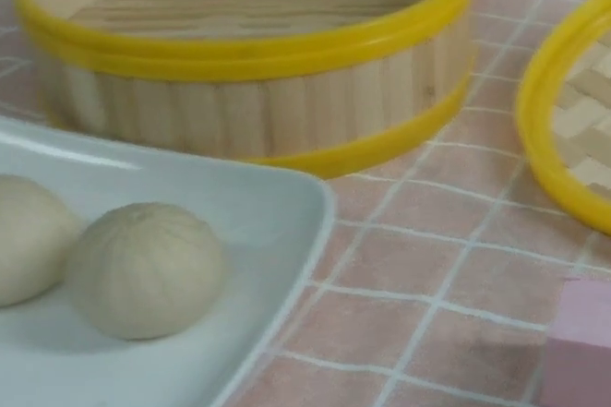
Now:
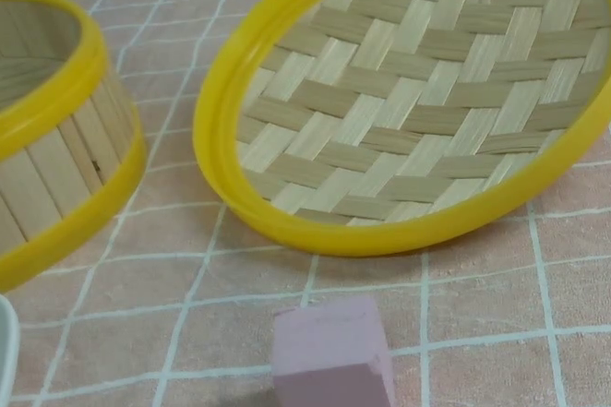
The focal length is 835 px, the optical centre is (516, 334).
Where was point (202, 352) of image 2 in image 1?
[473, 291]
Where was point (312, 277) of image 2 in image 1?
[586, 251]
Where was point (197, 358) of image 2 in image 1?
[467, 295]
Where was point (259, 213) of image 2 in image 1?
[559, 177]
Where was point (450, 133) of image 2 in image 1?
out of view
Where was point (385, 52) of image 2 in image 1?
out of view
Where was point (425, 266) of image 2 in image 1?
out of view
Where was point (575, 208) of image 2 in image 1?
out of view
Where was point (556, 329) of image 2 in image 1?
out of view
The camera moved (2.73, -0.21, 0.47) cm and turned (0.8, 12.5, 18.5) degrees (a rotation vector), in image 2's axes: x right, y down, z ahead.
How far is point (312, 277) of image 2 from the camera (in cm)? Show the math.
Match in image 1: (586, 251)
Lens distortion: small
Without the rotation = (586, 251) rotated by (-0.8, -12.5, -18.5) degrees = (378, 273)
Shift in x = 378 - 312 = 66 px
Pixels from centre = 378 - 516 = -138 px
Depth = (focal length * move right - pixels from centre * move ahead) / shift = (835 * 2.73 - (-138) * 0.47) / 66 = (2279.55 - (-64.86)) / 66 = 2344.41 / 66 = 35.5 cm
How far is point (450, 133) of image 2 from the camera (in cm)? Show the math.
Match in image 1: out of view, so can't triangulate
Depth: about 39.9 cm
